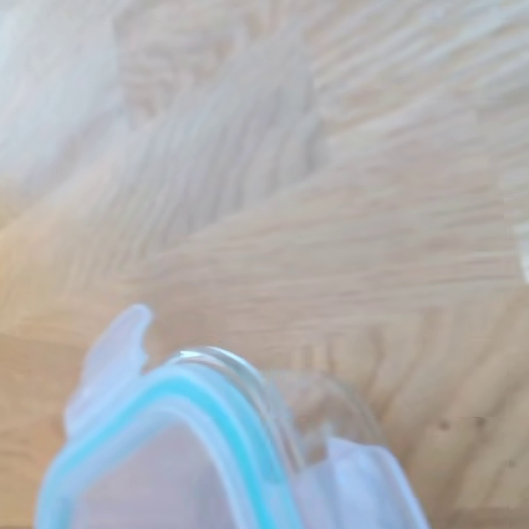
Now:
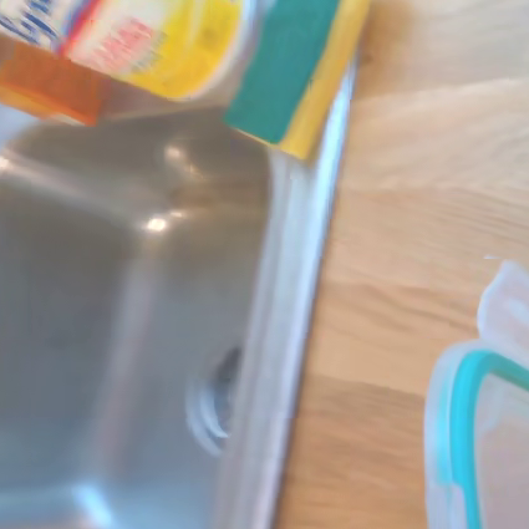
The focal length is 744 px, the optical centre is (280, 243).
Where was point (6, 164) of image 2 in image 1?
out of view
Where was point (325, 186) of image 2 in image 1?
out of view
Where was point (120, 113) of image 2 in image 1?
out of view
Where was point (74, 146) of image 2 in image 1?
out of view
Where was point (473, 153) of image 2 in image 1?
out of view
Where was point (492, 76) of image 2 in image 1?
out of view
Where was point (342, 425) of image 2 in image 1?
out of view
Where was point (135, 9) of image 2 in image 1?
out of view
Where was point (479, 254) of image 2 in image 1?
[19, 389]
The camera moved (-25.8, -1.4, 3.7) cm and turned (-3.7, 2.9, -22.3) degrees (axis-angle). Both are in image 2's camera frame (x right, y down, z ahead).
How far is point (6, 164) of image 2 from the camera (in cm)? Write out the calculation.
Match in image 1: out of view, so can't triangulate
Depth by eye ~ 66.7 cm
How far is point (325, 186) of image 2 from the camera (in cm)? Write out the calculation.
Match in image 1: out of view, so can't triangulate
Depth by eye ~ 40.7 cm
